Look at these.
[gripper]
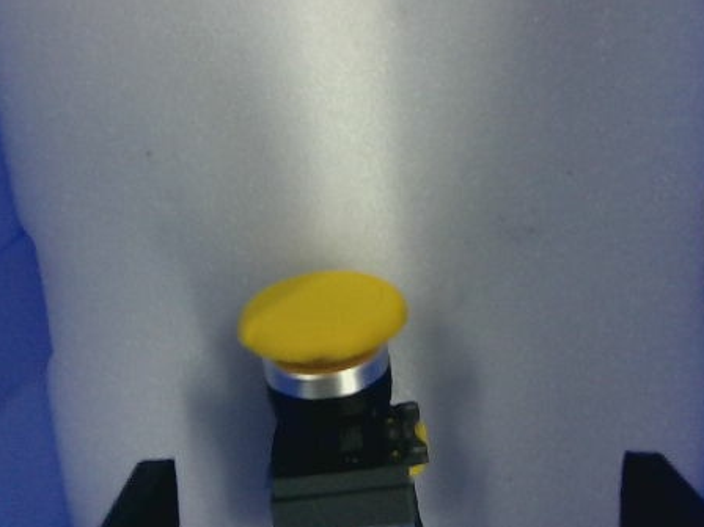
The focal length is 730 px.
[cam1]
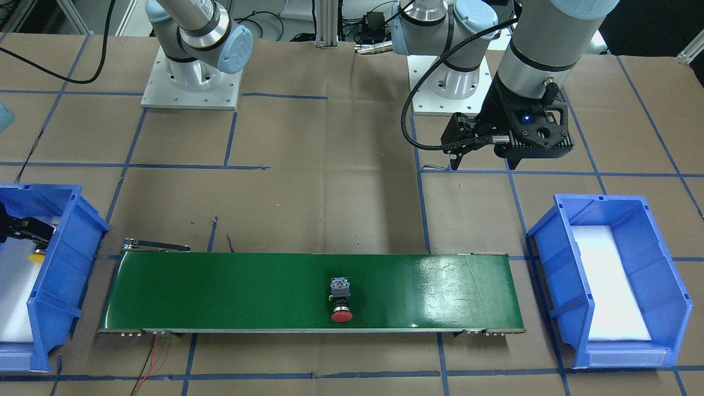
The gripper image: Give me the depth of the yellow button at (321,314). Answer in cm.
~16.6 cm
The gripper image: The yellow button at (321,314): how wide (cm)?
~3.9 cm
